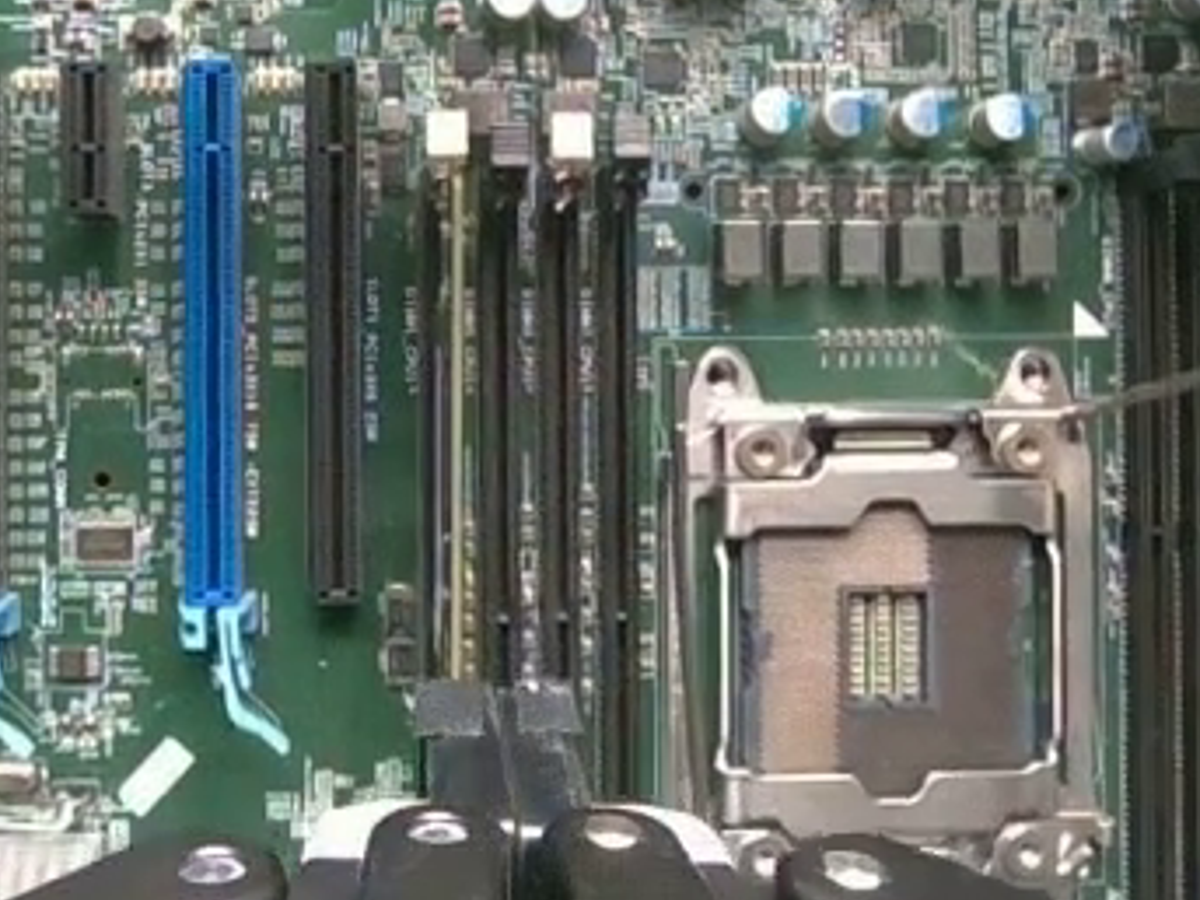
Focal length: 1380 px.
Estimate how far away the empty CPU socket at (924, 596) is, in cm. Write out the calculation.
Actual size ≈ 6.8 cm
Edges: (713, 601), (1091, 593)
Size in the image = √((1091 - 713)² + (601 - 593)²) = 378 px
Distance = focal length × actual size / size in the image = 1380 × 6.8 / 378 = 24.8 cm
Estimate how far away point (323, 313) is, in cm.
23.3
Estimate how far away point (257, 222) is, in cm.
23.8
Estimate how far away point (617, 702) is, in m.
0.236
